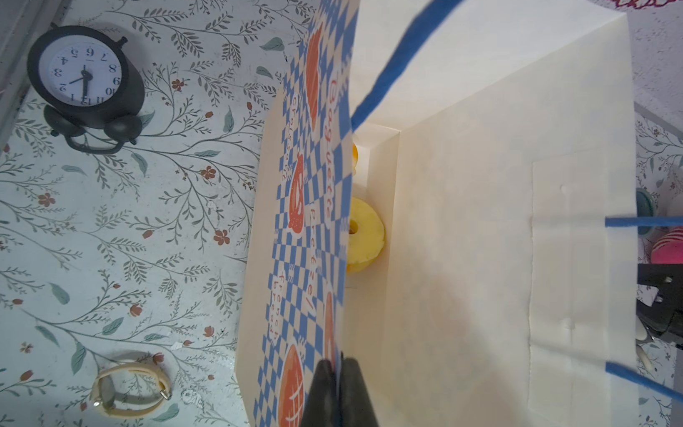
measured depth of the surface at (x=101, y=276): 30.3 centimetres
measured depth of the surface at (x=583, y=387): 15.8 centimetres
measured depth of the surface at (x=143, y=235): 31.7 centimetres
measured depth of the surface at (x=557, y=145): 17.5 centimetres
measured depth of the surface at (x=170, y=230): 32.5 centimetres
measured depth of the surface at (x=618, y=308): 15.2 centimetres
